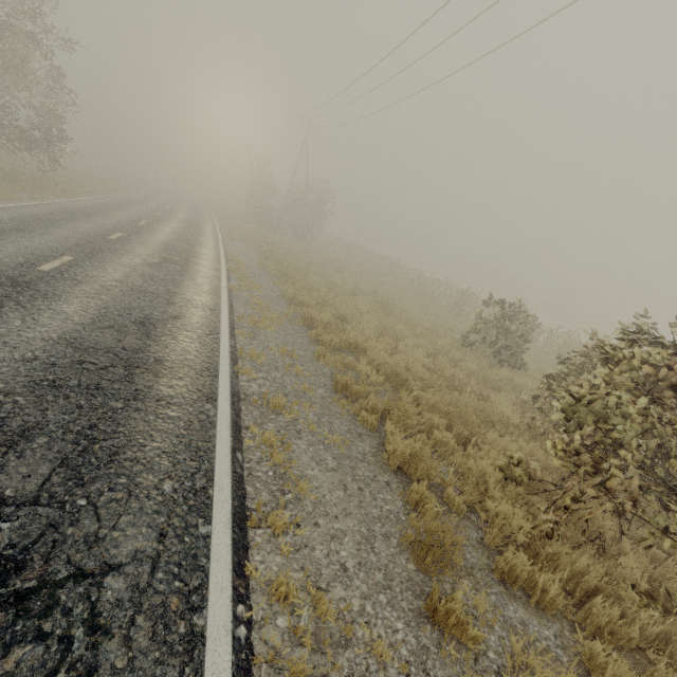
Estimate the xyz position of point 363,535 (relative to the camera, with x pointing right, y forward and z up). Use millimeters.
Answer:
(259, 3533, -2059)

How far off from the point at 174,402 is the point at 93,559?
210cm

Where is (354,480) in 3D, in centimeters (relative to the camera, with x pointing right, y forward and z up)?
(21, 427, -180)

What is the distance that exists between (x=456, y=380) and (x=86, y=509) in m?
7.36

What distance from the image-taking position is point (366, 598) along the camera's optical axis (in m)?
2.94

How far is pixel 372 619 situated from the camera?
279 centimetres

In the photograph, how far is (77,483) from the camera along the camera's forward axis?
113 inches

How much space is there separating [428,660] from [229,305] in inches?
314

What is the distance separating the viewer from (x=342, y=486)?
4.12 meters

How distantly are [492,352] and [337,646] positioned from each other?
11061 millimetres

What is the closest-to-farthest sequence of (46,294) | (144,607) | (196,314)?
(144,607), (46,294), (196,314)

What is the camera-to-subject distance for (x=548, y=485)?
16.3ft

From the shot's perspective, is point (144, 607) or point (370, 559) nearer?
point (144, 607)

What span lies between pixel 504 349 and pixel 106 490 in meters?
12.3

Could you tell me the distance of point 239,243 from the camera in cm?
2159

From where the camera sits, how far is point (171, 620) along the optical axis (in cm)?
223

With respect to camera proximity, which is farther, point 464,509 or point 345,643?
point 464,509

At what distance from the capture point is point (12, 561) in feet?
7.31

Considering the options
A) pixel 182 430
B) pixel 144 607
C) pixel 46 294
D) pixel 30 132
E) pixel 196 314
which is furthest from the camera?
pixel 30 132

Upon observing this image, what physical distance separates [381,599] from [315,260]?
2047cm

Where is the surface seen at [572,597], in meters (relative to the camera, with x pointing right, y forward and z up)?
(2.58, 3.72, -2.84)

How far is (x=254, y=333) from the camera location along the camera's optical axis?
310 inches
